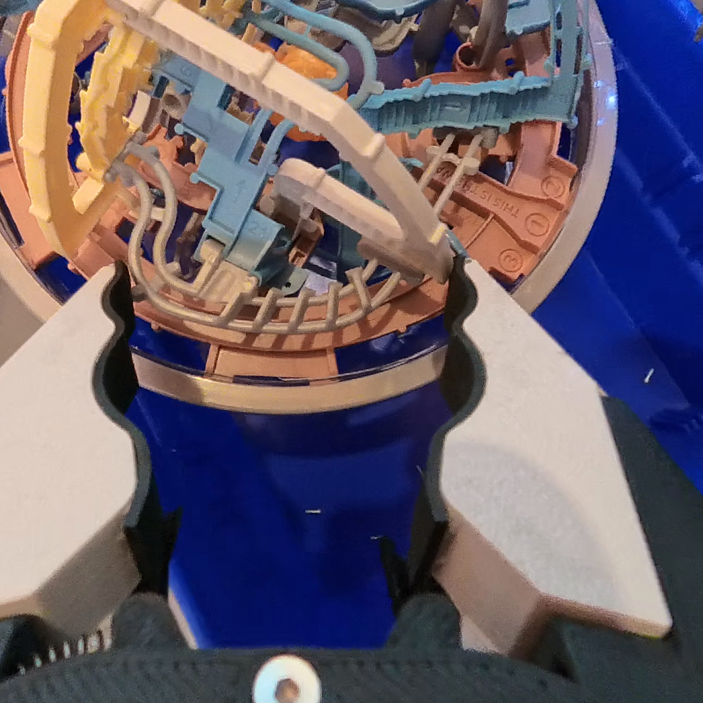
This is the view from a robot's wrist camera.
How far from the camera would you say pixel (605, 100) is, in centimetres? Just the number.
16.4
How far is pixel (637, 62) from me, looking through this camera, in centimetres? Just the number.
18.6
Could you estimate how far pixel (203, 420) is from the camera, in centimetres? Just the number.
22.3
For pixel (234, 619) and pixel (659, 261), which is farther from the camera?
pixel (659, 261)
